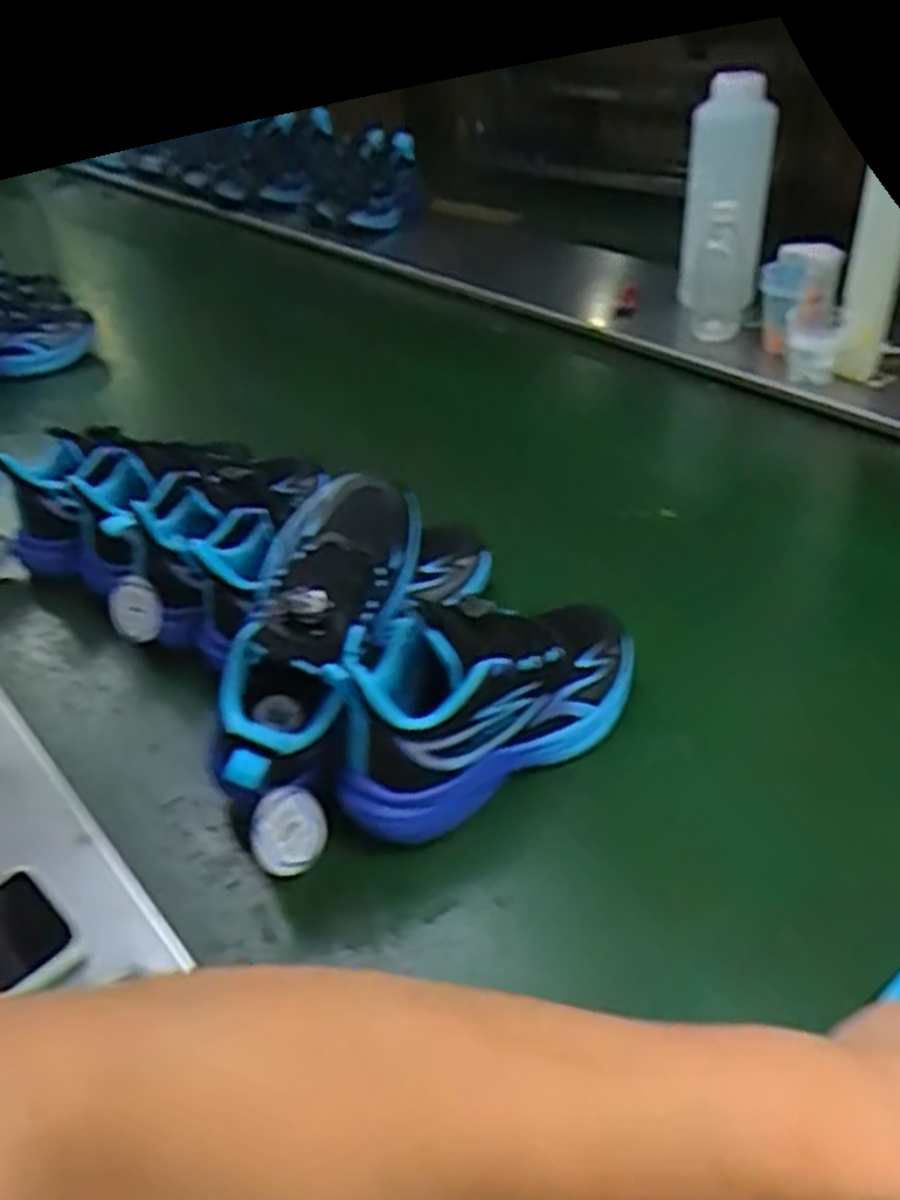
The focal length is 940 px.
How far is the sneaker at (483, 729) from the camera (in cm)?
58.5
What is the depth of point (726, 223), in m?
1.032
